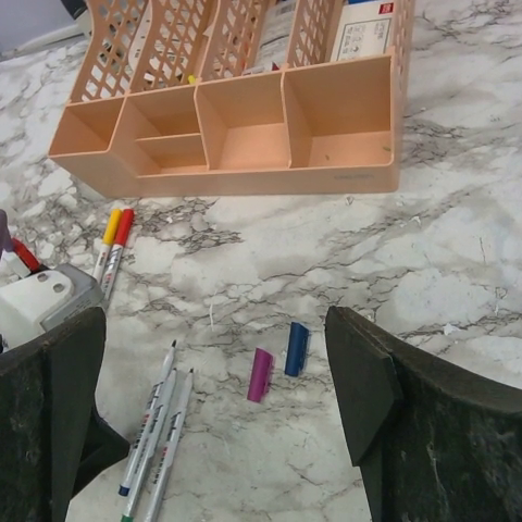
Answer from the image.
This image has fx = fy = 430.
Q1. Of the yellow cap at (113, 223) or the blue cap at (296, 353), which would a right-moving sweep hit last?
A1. the blue cap

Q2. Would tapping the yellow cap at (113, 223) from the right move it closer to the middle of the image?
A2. no

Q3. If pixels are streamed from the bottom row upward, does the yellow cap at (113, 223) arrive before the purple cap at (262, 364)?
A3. no

